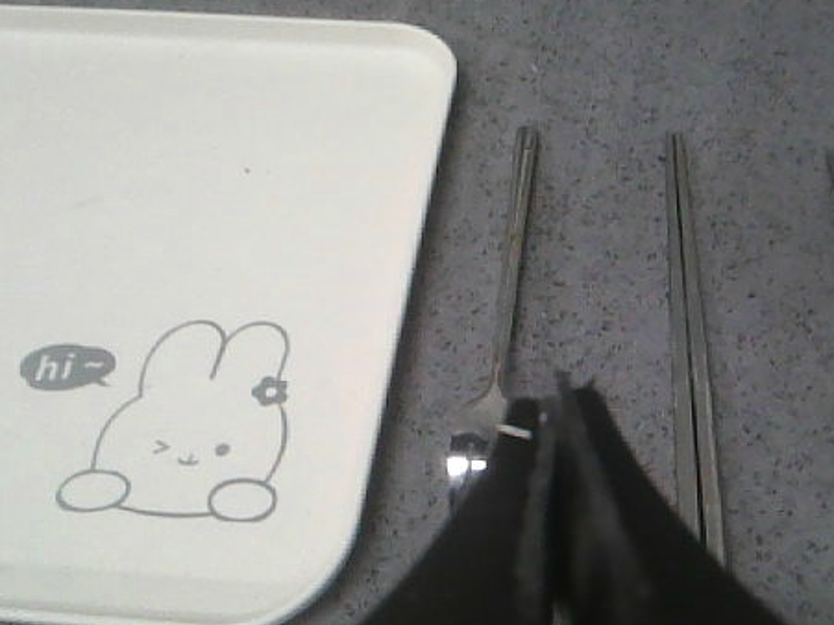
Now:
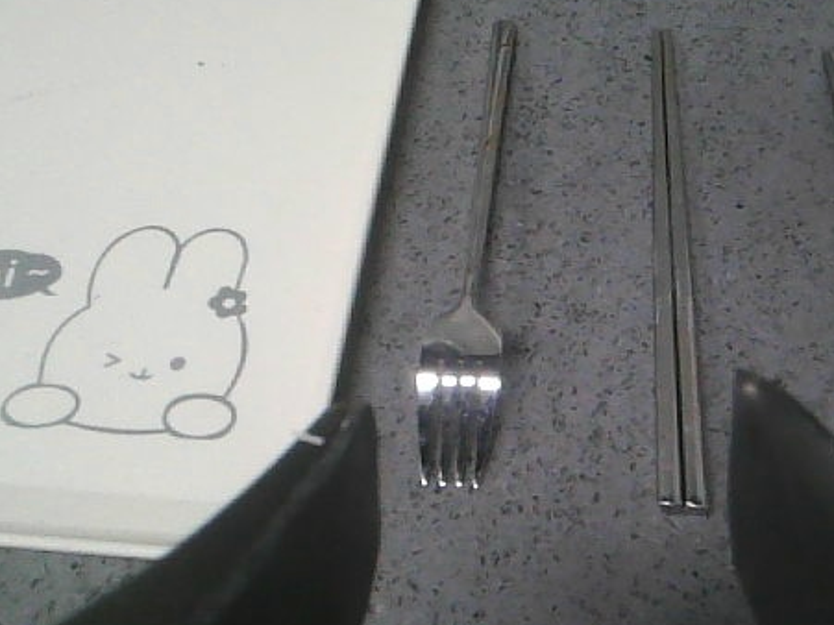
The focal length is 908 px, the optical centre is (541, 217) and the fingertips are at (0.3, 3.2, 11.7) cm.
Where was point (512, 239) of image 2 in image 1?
[537, 328]
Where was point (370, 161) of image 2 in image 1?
[403, 258]
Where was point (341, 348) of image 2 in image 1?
[376, 434]
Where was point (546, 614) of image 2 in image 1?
out of view
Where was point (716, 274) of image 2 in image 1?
[731, 360]
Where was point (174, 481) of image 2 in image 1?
[218, 563]
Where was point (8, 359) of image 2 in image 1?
[65, 446]
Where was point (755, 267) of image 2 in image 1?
[769, 353]
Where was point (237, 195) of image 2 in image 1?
[279, 290]
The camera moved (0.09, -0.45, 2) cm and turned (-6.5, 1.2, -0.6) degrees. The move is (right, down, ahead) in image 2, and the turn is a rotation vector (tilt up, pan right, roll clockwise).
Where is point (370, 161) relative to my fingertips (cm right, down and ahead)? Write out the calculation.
Match in image 1: (403, 258)
Lens distortion: small, but the shift is too small to rely on once the turn is undone
Depth ≈ 30.8 cm
Right of the camera = (x − centre x) × depth ÷ focal length = (370 − 541) × 30.8 ÷ 908 = -5.8 cm
Down from the camera = (y − centre y) × depth ÷ focal length = (161 − 217) × 30.8 ÷ 908 = -1.9 cm
Offset = (right, down, depth) − fingertips = (-5.8, -1.9, 30.8) − (0.3, 3.2, 11.7) = (-6.1, -5.1, 19.1) cm
Between the fingers? no
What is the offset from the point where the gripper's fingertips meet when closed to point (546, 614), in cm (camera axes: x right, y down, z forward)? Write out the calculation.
Match in image 1: out of view, so can't triangulate
Depth ≈ 23.8 cm
Right of the camera = (x − centre x) × depth ÷ focal length = (546 − 541) × 23.8 ÷ 908 = 0.1 cm
Down from the camera = (y − centre y) × depth ÷ focal length = (614 − 217) × 23.8 ÷ 908 = 10.4 cm
Offset = (right, down, depth) − fingertips = (0.1, 10.4, 23.8) − (0.3, 3.2, 11.7) = (-0.2, 7.2, 12.1) cm
Between the fingers? no
